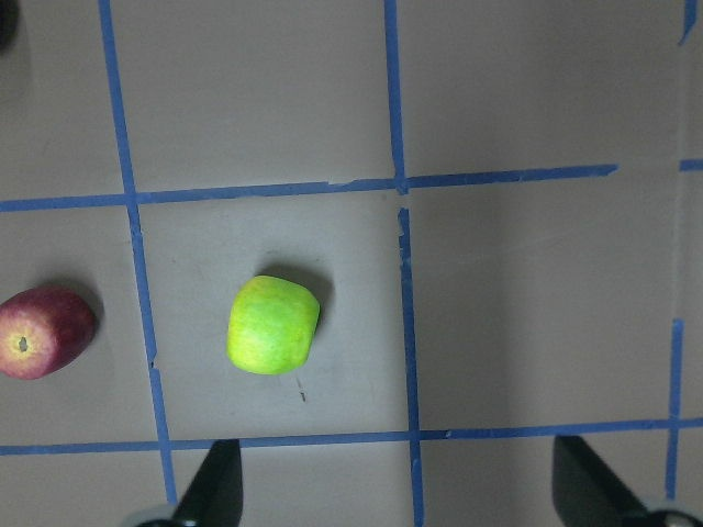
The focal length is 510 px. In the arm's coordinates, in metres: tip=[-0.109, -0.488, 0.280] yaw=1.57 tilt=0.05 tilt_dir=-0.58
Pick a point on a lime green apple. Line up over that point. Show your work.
Lime green apple: at (275, 313)
Going straight down, the gripper lands at: (379, 279)
Gap right in the image ~ -0.081 m
Gap up in the image ~ -0.013 m
Image right, in the arm's axes = (cos(yaw), sin(yaw)) = (cos(1.57), sin(1.57)) = (0.001, 1.000)
Image up, in the arm's axes = (-sin(yaw), cos(yaw)) = (-1.000, 0.001)
Move = gap right * image right + gap up * image up = -0.081 * (0.001, 1.000) + (-0.013) * (-1.000, 0.001) = (0.013, -0.081) m
Goal = tip + move = (-0.109, -0.488) + (0.013, -0.081) = (-0.096, -0.569) m
Distance to move = sqrt(0.013**2 + (-0.081)**2) = 0.082 m
Lined up to begin with (within 0.02 m)? 0.082 >= 0.02, so no
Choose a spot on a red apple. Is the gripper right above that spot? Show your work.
Red apple: at (47, 323)
Going straight down, the gripper lands at: (379, 279)
Gap right in the image ~ -0.271 m
Gap up in the image ~ -0.023 m
Image right, in the arm's axes = (cos(yaw), sin(yaw)) = (cos(1.57), sin(1.57)) = (0.001, 1.000)
Image up, in the arm's axes = (-sin(yaw), cos(yaw)) = (-1.000, 0.001)
Move = gap right * image right + gap up * image up = -0.271 * (0.001, 1.000) + (-0.023) * (-1.000, 0.001) = (0.023, -0.271) m
Goal = tip + move = (-0.109, -0.488) + (0.023, -0.271) = (-0.086, -0.759) m
Distance to move = sqrt(0.023**2 + (-0.271)**2) = 0.272 m
Lined up (within 0.02 m)? 0.272 >= 0.02, so no
